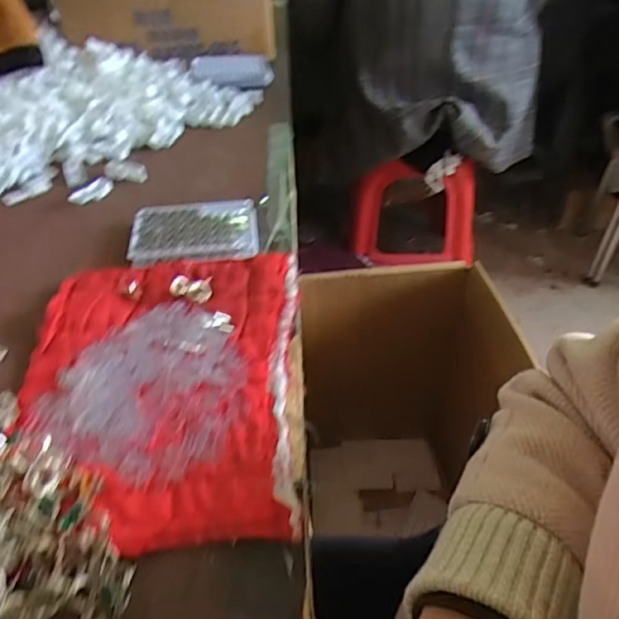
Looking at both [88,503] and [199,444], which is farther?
[199,444]

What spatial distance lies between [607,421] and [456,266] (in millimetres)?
639

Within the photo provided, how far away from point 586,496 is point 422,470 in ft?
2.95

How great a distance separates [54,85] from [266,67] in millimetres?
382

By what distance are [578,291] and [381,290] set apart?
0.97m

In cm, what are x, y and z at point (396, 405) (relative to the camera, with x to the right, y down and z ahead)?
(18.2, 20.1, 114.5)

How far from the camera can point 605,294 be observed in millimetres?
1608

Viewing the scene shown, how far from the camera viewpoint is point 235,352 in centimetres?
46.8

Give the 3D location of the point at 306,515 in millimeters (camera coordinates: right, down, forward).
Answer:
(-2, 135, 360)

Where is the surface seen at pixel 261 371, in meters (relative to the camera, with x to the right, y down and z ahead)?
(-0.039, 0.051, 0.451)

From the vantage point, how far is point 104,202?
2.233 ft

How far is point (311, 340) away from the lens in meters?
1.03

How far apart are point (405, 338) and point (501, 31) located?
67.7cm

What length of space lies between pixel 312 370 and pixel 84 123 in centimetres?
59.0

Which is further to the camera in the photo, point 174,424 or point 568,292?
point 568,292

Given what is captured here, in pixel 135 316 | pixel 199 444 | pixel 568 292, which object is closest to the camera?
pixel 199 444

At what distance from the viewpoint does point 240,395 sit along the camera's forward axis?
43.2 centimetres

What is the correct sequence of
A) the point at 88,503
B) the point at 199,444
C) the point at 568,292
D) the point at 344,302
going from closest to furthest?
the point at 88,503 < the point at 199,444 < the point at 344,302 < the point at 568,292

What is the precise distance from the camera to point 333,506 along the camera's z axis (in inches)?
43.02

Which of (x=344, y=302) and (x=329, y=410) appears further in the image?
(x=329, y=410)

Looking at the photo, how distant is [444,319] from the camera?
1.01 m

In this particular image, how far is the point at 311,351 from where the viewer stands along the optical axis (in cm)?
105.0

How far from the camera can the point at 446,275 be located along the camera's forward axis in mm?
933
